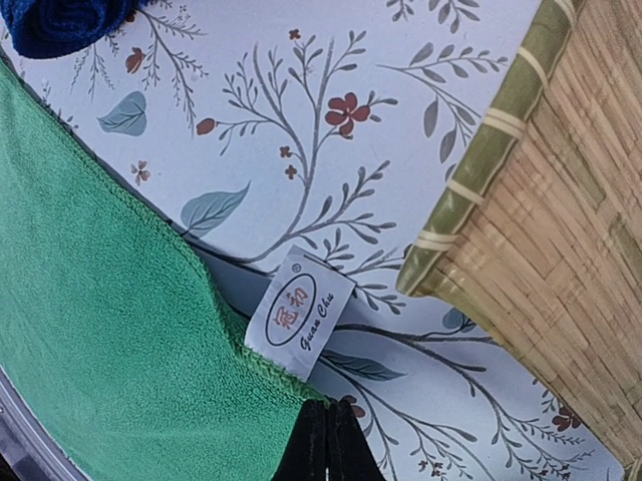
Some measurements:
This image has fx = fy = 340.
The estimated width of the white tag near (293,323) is 0.024 metres.
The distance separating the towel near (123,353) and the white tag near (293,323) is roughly 0.112 metres.
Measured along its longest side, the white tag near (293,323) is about 0.035 metres.
